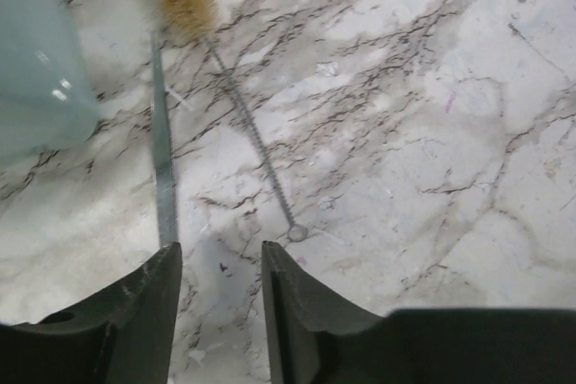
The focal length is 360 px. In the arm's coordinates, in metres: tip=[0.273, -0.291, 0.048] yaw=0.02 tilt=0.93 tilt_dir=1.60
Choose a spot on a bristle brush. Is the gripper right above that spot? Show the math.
Bristle brush: pixel (187, 16)
Where the gripper would land: (226, 245)
Offset right in the image ~ -0.021 m
Offset up in the image ~ 0.117 m
Image right, in the arm's axes = (cos(yaw), sin(yaw)) = (cos(0.02), sin(0.02)) = (1.000, 0.020)
Image up, in the arm's axes = (-sin(yaw), cos(yaw)) = (-0.020, 1.000)
Move = offset right * image right + offset up * image up = -0.021 * (1.000, 0.020) + 0.117 * (-0.020, 1.000) = (-0.023, 0.117) m
Goal = tip + move = (0.273, -0.291) + (-0.023, 0.117) = (0.250, -0.174) m
Distance to move = sqrt((-0.023)**2 + 0.117**2) = 0.119 m
Lined up (within 0.02 m)? 0.119 >= 0.02, so no
